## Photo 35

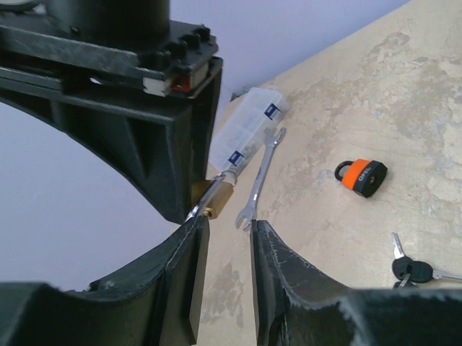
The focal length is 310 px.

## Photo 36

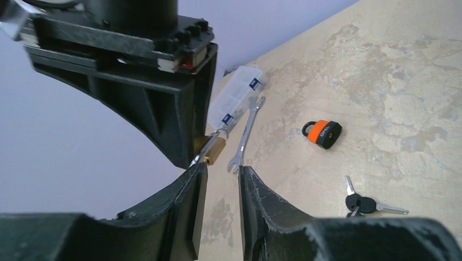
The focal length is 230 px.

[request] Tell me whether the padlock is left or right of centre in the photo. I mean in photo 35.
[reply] right
